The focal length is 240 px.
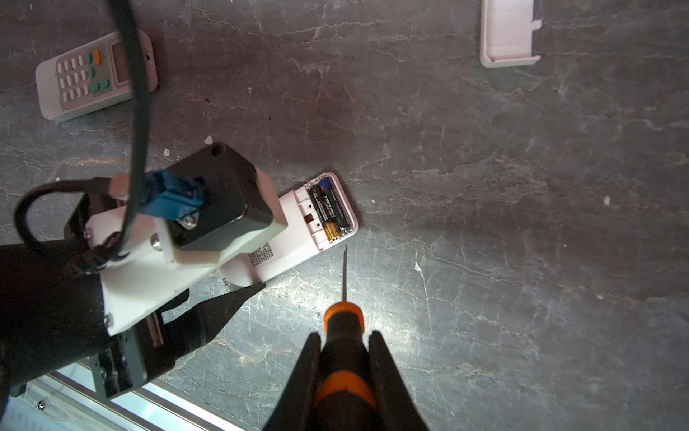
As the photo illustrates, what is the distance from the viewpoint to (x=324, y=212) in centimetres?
19.8

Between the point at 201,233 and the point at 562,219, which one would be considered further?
the point at 562,219

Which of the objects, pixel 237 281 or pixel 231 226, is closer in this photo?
pixel 231 226

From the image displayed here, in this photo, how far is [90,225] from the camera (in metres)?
0.120

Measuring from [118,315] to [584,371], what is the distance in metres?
0.297

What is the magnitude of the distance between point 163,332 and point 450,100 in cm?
23.9

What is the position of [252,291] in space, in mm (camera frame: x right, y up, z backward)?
(-69, -60, -189)

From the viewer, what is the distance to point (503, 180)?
186 mm

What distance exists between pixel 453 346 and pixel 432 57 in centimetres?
21.7

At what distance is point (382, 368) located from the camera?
0.211 feet

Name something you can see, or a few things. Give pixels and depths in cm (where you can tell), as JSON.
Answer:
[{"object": "loose white battery cover", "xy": [509, 34], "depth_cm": 17.9}, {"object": "orange-and-black screwdriver", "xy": [342, 316]}]

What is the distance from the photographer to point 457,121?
0.626 ft

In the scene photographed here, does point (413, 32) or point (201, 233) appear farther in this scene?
point (413, 32)

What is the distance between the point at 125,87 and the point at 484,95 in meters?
0.320

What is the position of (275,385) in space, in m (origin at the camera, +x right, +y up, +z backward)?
(-0.060, -0.154, -0.225)

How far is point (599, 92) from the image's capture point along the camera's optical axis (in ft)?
0.567

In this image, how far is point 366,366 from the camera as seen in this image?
7.6cm

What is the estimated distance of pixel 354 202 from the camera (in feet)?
0.681
